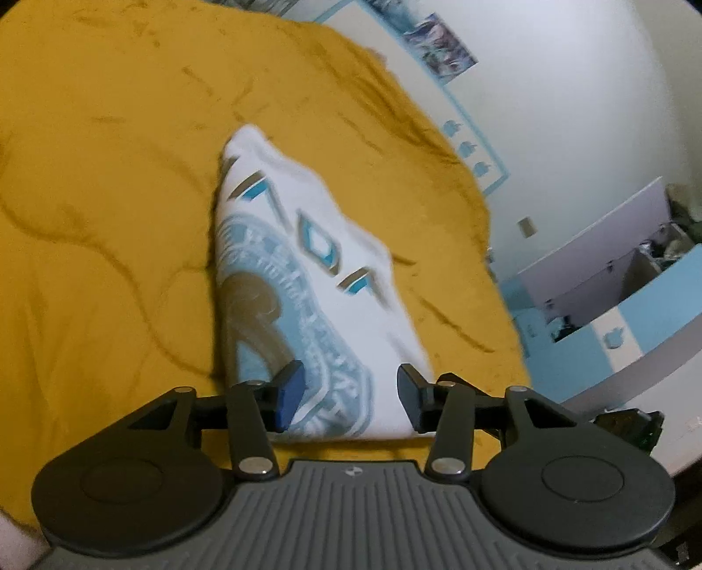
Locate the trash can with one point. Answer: I can't see the trash can here.
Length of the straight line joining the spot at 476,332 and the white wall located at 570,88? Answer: Taking depth into account, the spot at 476,332 and the white wall located at 570,88 are 2015 mm apart.
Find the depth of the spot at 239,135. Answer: Seen from the camera, the spot at 239,135 lies at a depth of 321 mm.
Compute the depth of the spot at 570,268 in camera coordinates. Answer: Measured from the camera, the spot at 570,268 is 1911 mm away.
